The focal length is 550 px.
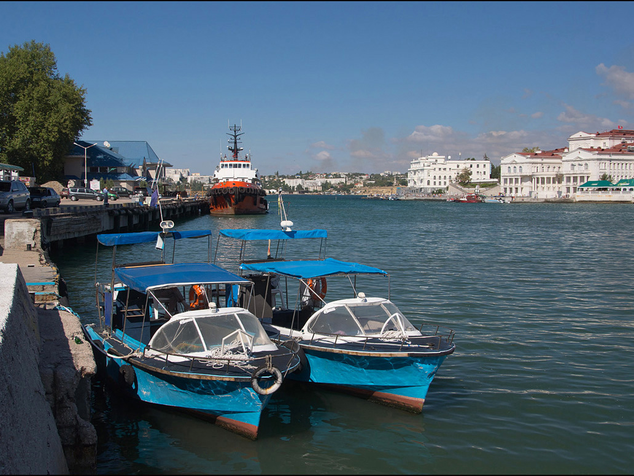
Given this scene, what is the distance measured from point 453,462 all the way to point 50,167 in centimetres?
6159

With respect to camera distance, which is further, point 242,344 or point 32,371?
point 242,344

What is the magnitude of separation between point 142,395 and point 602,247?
33145mm

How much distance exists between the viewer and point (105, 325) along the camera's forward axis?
41.5ft

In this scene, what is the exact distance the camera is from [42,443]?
6153mm

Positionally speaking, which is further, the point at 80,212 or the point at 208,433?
the point at 80,212

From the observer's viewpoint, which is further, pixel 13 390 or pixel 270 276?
pixel 270 276

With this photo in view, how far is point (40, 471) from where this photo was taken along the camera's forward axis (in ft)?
18.8

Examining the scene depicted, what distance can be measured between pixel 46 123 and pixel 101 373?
2072 inches

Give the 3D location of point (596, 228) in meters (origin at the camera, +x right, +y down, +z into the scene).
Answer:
(26.34, -0.92, 52.53)

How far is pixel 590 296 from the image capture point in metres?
19.6

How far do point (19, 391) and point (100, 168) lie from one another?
75.4 meters

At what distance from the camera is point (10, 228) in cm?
2092

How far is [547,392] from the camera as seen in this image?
11049mm

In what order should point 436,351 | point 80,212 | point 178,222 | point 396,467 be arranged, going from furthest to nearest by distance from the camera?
1. point 178,222
2. point 80,212
3. point 436,351
4. point 396,467

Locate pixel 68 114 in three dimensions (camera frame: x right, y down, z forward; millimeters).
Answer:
(-25965, -12879, 57520)

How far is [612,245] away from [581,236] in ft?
24.8

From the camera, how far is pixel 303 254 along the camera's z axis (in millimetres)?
30477

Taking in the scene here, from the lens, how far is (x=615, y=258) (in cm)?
2920

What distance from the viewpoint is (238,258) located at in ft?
93.9

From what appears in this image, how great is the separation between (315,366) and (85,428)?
450 centimetres

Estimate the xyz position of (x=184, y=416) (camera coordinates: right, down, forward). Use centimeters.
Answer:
(-237, 319, 988)

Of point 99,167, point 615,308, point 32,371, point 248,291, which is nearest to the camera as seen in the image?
point 32,371
